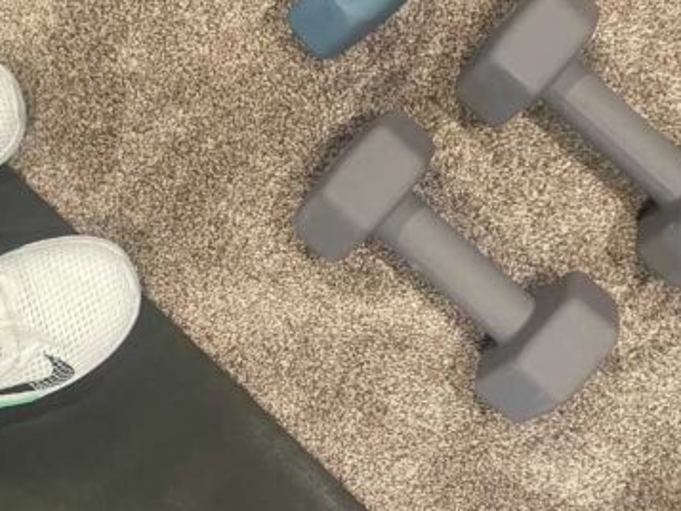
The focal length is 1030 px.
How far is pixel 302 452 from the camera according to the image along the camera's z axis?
1.02m

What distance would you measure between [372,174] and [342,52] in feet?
0.44

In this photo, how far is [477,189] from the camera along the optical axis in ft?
3.36

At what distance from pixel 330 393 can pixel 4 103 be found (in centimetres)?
42

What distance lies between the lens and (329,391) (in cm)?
103

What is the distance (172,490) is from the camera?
1.01 metres

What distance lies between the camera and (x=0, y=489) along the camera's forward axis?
39.1 inches

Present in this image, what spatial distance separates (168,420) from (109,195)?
23 cm

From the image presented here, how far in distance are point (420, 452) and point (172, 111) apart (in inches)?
16.4

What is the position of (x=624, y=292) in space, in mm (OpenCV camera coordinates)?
(275, 36, 1032)

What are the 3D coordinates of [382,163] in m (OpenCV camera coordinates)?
(0.04, -0.08, 0.91)

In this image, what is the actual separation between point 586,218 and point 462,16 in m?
0.23

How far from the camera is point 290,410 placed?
102 centimetres

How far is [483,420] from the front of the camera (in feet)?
3.39

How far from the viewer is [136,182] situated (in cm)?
101

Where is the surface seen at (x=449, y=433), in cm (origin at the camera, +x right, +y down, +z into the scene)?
(11, 18, 103)

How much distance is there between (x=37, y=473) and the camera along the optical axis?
1.00 metres

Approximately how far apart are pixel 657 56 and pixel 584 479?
1.36ft
